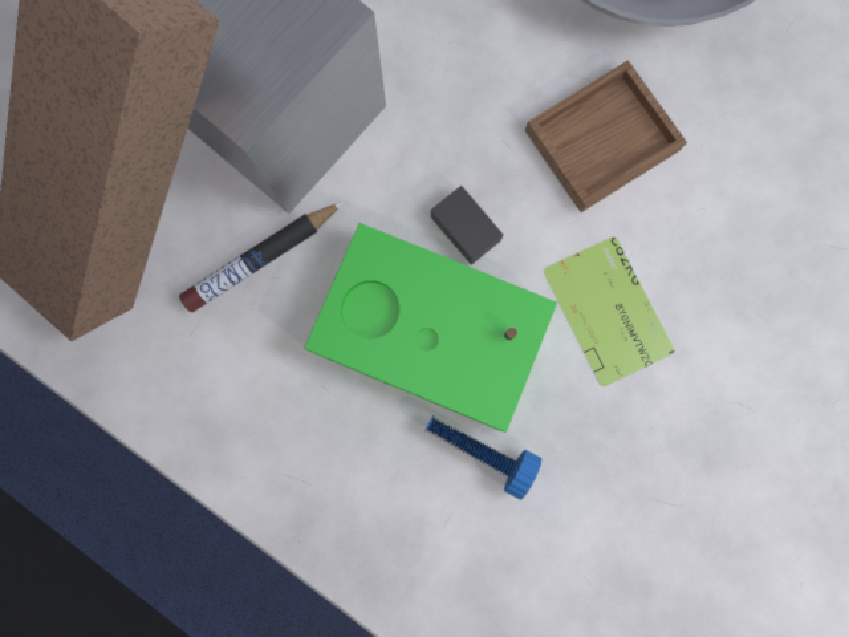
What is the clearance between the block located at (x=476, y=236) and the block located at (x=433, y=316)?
about 0.9 centimetres
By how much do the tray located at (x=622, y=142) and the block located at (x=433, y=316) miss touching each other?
about 7.0 centimetres
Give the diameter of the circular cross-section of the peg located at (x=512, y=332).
about 0.6 centimetres
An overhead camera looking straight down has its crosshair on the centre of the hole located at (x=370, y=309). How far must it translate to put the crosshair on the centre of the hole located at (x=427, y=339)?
about 3.9 centimetres
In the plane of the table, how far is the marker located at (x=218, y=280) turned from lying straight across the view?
about 34°
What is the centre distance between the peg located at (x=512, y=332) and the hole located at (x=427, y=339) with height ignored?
about 4.9 centimetres
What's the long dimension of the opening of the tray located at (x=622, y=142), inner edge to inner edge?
about 6.9 centimetres
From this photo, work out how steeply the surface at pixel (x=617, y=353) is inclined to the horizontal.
about 0°
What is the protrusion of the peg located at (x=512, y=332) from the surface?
about 1.4 centimetres
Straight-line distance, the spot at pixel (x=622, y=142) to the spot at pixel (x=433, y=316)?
about 17.8 centimetres
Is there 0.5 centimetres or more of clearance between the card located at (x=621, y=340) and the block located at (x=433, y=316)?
yes
